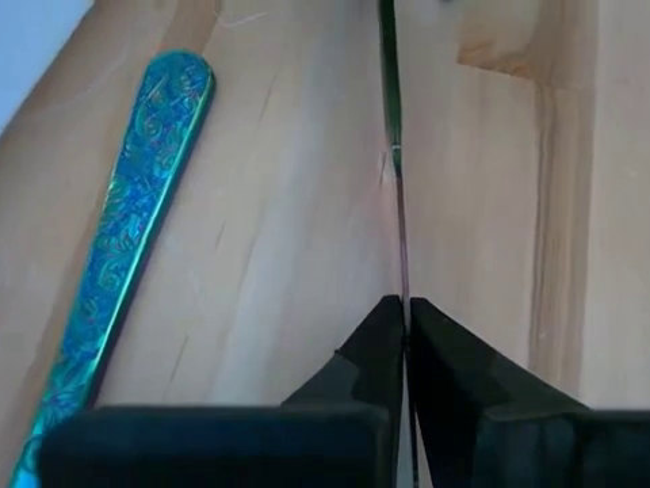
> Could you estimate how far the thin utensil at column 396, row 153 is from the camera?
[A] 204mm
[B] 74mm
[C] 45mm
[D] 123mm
D
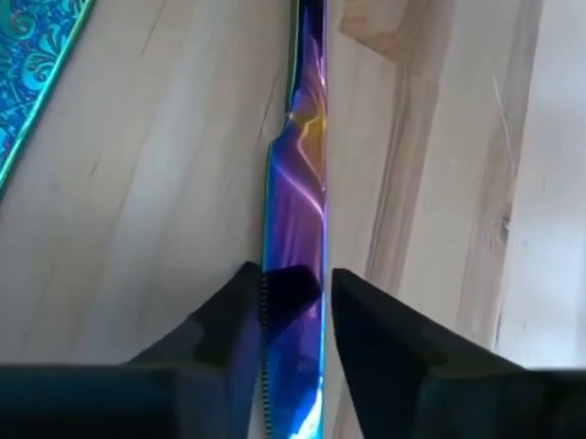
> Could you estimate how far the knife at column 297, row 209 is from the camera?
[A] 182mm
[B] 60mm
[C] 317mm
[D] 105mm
D
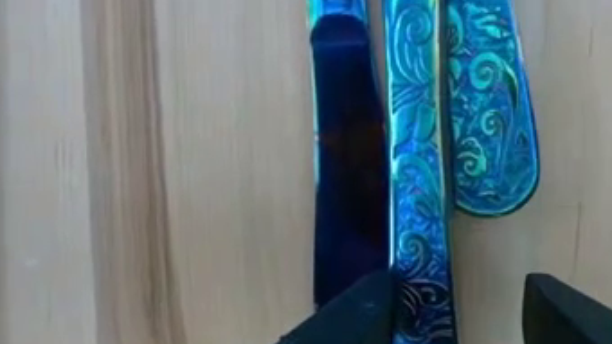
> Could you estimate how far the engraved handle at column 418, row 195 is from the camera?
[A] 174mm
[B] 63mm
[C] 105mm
C
